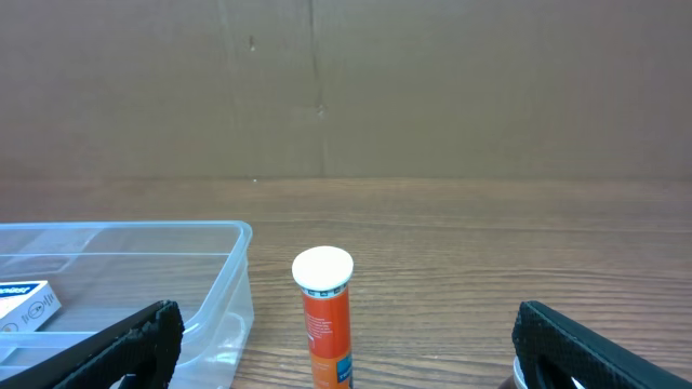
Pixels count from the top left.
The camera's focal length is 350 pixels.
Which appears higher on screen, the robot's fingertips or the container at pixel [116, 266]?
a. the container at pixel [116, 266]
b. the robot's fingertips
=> a
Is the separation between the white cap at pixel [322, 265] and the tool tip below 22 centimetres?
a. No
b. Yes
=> b
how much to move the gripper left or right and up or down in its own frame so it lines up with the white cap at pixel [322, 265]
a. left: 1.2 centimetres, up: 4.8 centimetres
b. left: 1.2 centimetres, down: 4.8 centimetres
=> b
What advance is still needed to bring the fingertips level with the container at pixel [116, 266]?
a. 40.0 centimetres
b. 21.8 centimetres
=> b
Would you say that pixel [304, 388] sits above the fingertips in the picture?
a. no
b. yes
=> a
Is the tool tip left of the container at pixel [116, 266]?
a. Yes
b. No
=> b
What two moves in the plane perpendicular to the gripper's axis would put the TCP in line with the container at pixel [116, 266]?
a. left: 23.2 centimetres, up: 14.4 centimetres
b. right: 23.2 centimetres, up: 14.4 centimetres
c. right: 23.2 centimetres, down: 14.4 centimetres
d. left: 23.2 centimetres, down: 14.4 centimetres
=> d
